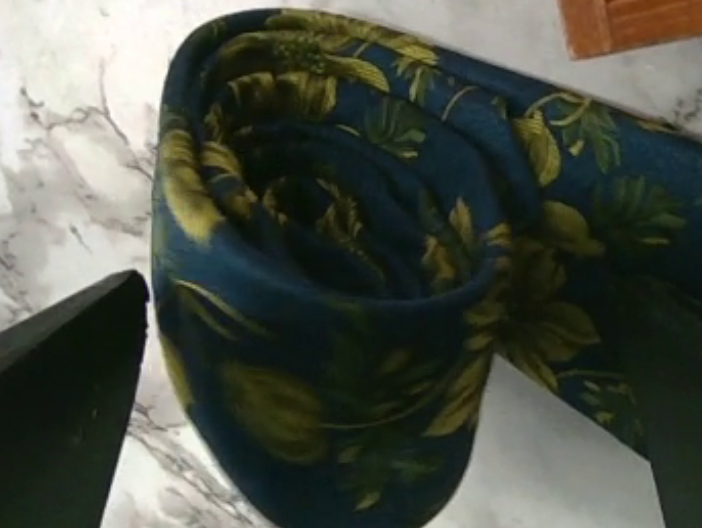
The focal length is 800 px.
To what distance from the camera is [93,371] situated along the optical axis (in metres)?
0.13

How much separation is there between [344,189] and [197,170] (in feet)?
0.13

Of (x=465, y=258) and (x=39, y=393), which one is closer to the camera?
(x=39, y=393)

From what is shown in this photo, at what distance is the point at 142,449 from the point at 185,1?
0.568 feet

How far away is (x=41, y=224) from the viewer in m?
0.32

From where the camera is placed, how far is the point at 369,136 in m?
0.17

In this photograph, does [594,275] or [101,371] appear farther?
[594,275]

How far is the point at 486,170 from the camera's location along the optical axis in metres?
0.15

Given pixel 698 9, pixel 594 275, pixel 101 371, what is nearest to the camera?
pixel 698 9

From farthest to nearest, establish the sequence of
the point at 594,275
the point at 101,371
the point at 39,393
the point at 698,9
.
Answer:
the point at 594,275 → the point at 101,371 → the point at 39,393 → the point at 698,9

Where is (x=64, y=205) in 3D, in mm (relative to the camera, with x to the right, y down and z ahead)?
(-104, -22, 303)

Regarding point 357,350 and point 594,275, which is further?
point 594,275

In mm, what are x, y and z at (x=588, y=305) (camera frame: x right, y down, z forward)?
(47, 8, 157)

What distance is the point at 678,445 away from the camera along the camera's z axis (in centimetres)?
11.8

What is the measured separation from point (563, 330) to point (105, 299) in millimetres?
88

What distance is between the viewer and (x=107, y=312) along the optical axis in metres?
0.14

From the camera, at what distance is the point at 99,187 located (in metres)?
0.28

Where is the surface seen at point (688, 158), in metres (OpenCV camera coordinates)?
(0.059, -0.018, 0.135)

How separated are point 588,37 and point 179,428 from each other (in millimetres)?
233

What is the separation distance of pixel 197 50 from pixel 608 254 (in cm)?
9.0

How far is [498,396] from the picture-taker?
7.47 inches

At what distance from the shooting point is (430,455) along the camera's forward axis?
0.14m

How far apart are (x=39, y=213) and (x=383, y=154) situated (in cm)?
19.6
